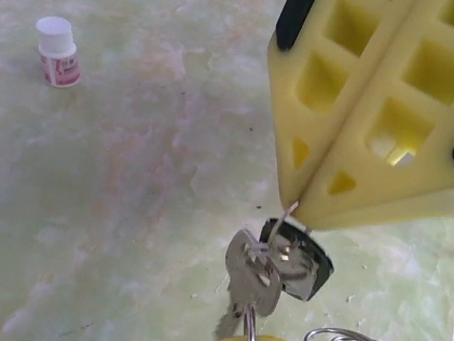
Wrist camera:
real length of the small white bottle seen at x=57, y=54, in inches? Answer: 2.2 in
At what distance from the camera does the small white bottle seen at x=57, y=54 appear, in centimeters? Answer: 33.8 cm
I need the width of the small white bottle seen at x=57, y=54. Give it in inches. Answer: 1.1 in
